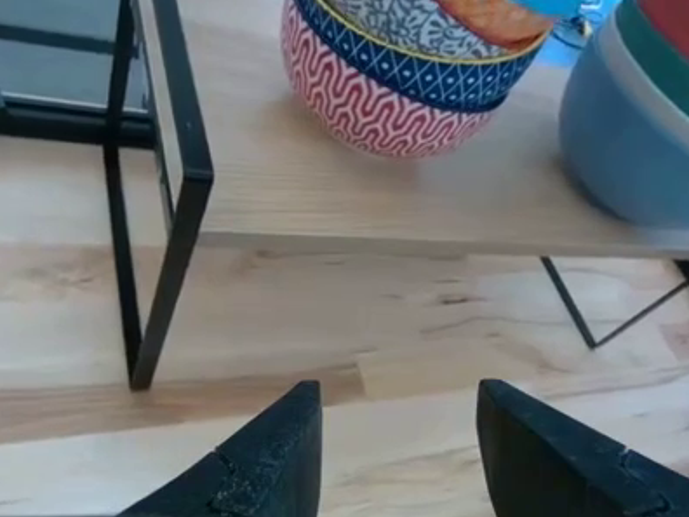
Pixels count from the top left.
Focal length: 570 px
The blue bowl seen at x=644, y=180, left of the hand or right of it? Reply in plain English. For alignment with the blue bowl seen at x=644, y=180, the direction of travel is right.
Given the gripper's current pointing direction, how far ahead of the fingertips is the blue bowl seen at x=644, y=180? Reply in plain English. In the pointing direction, the distance still to close between the jaws and the blue bowl seen at x=644, y=180 is 243 millimetres.
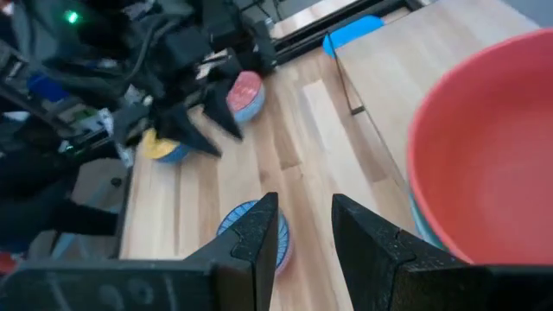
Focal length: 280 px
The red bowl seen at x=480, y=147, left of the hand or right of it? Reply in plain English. For alignment with the red bowl seen at x=480, y=147, the direction of travel is right.
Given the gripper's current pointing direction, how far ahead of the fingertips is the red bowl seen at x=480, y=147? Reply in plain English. In the pointing direction, the distance still to close between the jaws and the red bowl seen at x=480, y=147 is 84 millimetres.
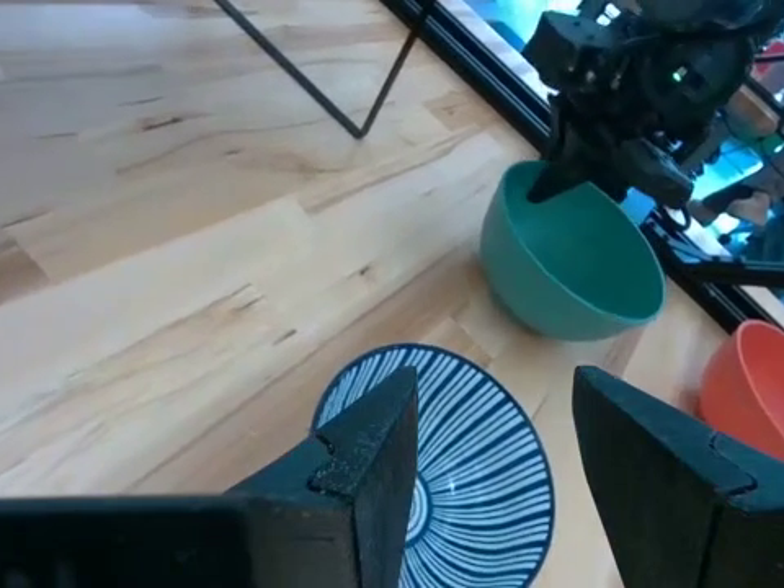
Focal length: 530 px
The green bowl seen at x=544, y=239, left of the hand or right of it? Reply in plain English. For alignment with the green bowl seen at x=544, y=239, the direction of travel is right.
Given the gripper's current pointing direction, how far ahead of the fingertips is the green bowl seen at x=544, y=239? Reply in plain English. In the pointing direction, the distance still to close between the jaws and the green bowl seen at x=544, y=239 is 354 millimetres.
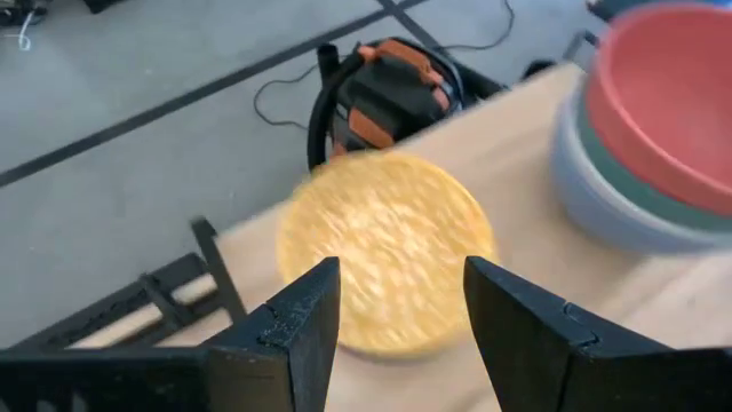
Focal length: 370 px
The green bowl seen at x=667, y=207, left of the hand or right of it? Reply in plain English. For alignment with the green bowl seen at x=667, y=207, the direction of travel is right.
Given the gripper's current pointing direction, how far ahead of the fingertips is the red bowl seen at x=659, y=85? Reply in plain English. In the pointing direction, the distance still to close between the jaws and the red bowl seen at x=659, y=85 is 183 millimetres.
